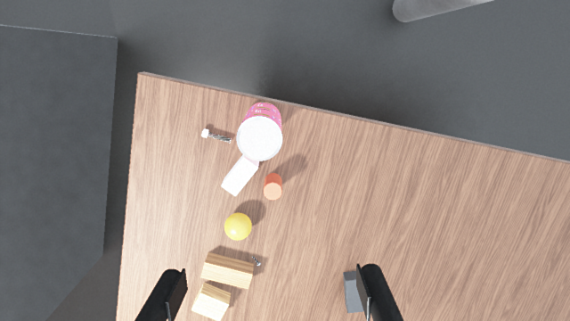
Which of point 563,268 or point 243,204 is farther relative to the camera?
point 563,268

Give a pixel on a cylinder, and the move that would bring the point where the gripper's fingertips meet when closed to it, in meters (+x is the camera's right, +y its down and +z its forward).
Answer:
(272, 186), offset (-0.012, -0.009, 0.370)

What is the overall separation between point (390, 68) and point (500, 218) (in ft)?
2.383

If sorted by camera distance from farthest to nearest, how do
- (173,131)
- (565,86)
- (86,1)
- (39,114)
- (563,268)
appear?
(565,86) > (86,1) > (39,114) > (563,268) > (173,131)

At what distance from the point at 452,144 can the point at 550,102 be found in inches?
38.47

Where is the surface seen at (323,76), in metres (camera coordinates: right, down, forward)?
(0.132, -0.287, 1.188)

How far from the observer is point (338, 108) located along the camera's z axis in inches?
48.05

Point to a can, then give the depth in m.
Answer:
(260,132), 0.398 m

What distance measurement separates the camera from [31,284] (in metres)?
0.922

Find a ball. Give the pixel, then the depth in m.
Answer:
(238, 226), 0.535 m

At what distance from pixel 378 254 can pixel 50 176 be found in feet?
2.760

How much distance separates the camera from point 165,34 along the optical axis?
1138mm

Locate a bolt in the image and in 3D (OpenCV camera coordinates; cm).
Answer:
[215,135], at (-10.5, -3.7, 52.5)

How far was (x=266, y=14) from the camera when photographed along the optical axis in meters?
1.128

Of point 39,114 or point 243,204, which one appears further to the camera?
point 39,114

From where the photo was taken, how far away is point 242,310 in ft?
2.061

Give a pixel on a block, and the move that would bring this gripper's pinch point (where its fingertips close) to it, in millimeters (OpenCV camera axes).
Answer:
(240, 175), offset (-61, -26, 372)

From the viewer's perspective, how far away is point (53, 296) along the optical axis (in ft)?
3.447

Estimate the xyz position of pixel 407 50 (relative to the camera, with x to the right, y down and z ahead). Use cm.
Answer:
(41.0, -36.9, 116.9)

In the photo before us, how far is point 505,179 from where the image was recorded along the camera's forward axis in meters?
0.566

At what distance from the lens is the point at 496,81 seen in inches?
47.45

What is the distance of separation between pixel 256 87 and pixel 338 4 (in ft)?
1.233
